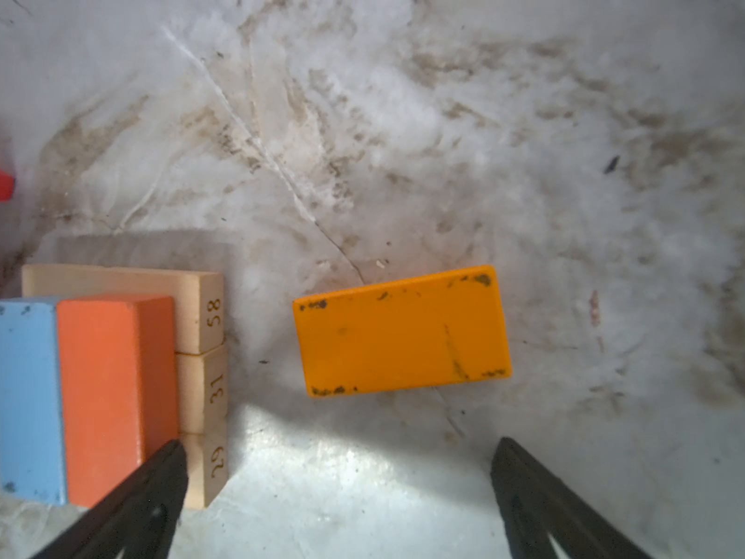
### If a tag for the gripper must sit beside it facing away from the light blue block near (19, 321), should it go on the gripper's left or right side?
right

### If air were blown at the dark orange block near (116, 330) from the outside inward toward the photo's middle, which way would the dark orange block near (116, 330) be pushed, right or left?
right

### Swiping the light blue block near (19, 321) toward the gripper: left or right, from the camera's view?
right

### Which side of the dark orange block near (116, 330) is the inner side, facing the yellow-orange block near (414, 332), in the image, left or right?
right

